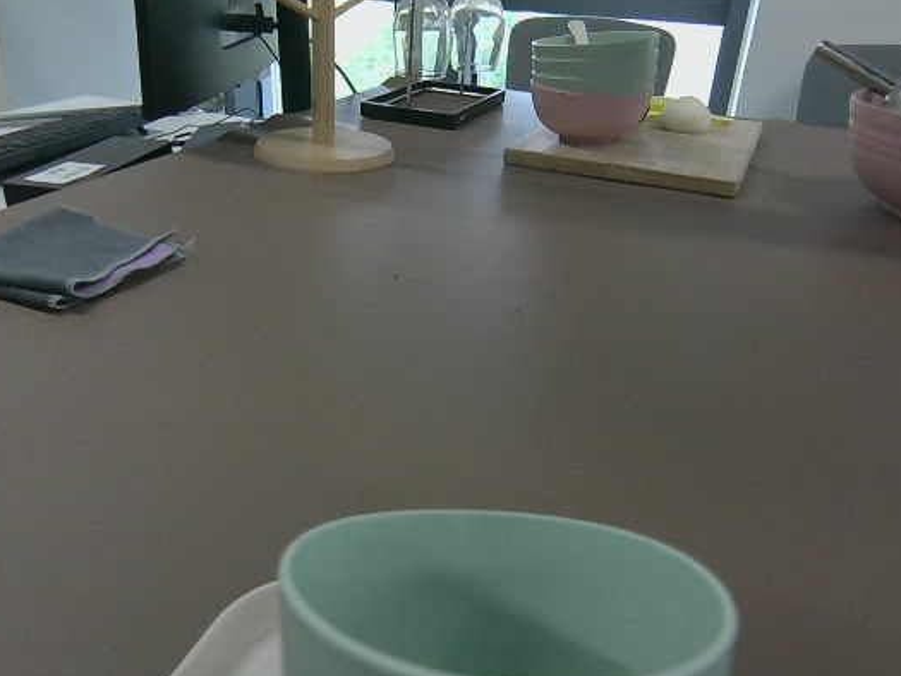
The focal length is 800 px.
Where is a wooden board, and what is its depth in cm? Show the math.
Location: (706, 162)
Opposite edges: (505, 158), (749, 158)
Size in the image = 749 - 505 = 244 px
True size: about 25.8 cm
Distance = focal length * true size / size in the image = 800 * 25.8 / 244 = 84.6 cm
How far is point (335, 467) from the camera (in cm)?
36.0
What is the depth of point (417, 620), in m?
0.166
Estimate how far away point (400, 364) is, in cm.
44.6
